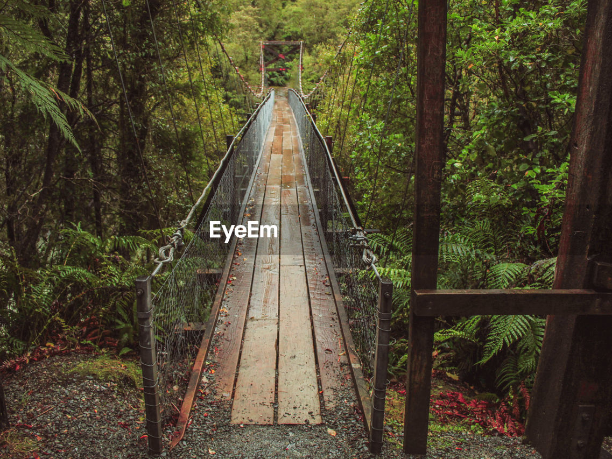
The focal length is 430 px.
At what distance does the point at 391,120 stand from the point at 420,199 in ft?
15.4

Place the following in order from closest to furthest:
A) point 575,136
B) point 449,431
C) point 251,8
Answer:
1. point 575,136
2. point 449,431
3. point 251,8

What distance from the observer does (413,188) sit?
5861 millimetres

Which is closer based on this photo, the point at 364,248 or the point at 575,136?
the point at 575,136

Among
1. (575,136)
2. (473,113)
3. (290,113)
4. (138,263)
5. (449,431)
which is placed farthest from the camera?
(290,113)

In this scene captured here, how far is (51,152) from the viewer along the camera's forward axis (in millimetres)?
5647

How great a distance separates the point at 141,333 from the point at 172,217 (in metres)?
6.45

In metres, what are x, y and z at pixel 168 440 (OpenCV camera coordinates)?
(-0.65, 0.99, 2.03)

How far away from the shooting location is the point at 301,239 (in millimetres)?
5035

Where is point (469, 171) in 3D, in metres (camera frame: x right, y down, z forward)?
(1.62, -0.57, 4.35)

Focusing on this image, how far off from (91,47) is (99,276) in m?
4.50

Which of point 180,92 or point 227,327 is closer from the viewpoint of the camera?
point 227,327

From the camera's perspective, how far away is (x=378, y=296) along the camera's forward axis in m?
2.15

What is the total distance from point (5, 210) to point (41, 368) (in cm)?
327

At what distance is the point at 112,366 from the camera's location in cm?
267

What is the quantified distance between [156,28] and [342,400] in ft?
25.0

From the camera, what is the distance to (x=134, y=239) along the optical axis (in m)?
3.95

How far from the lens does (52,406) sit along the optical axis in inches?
86.9

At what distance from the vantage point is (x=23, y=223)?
6475mm

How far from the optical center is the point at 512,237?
12.3 ft

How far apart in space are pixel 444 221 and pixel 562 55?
6.47ft

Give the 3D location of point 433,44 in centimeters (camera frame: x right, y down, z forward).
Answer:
(49, -72, 170)

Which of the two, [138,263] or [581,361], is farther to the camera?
[138,263]
